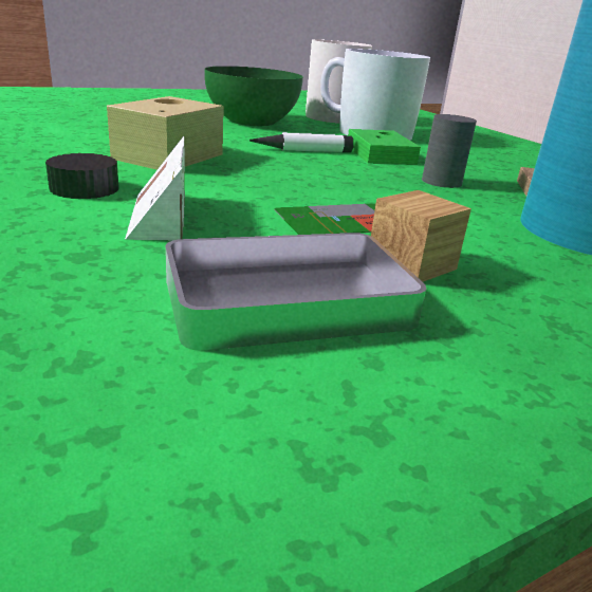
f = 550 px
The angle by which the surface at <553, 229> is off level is 90°.
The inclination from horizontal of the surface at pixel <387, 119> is 86°.
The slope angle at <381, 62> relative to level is 90°.
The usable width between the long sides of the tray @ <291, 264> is 0.069 metres.
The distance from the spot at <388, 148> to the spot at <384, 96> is 0.108 metres.
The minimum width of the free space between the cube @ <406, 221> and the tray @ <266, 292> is 0.009 metres.
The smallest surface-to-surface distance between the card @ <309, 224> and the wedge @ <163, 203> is 0.063 metres.
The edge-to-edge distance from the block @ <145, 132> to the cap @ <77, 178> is 0.050 metres.
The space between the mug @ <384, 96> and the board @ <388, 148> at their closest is 0.025 metres.
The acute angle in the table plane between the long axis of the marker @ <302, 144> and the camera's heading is 76°.
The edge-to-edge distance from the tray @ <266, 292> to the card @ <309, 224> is 0.044 metres.
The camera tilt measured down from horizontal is 28°.
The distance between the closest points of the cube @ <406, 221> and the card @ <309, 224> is 0.028 metres.
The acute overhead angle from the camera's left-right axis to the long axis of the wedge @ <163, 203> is 81°.
